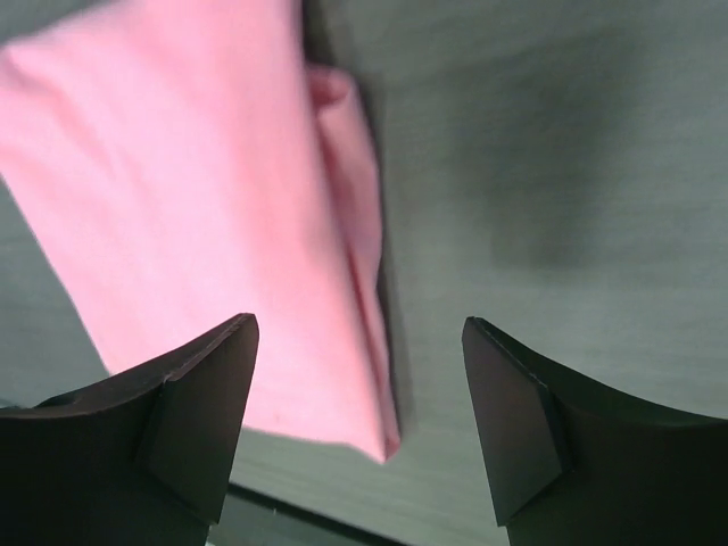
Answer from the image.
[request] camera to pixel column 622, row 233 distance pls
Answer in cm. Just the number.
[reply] 14
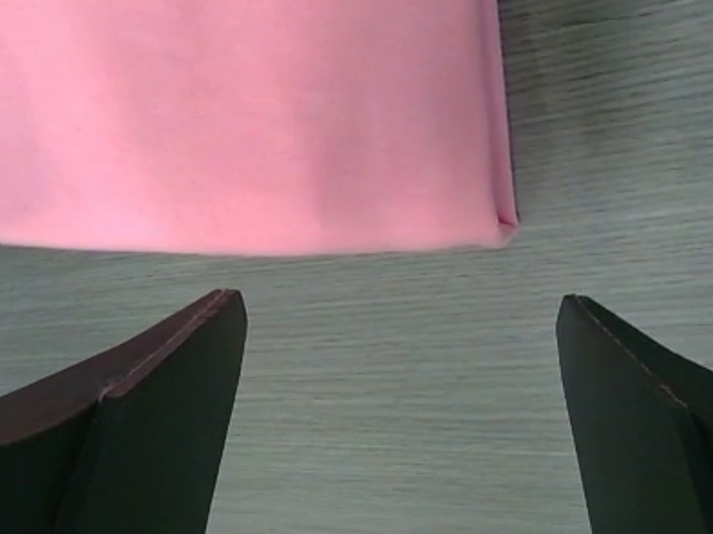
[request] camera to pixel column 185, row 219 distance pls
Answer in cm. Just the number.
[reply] 21
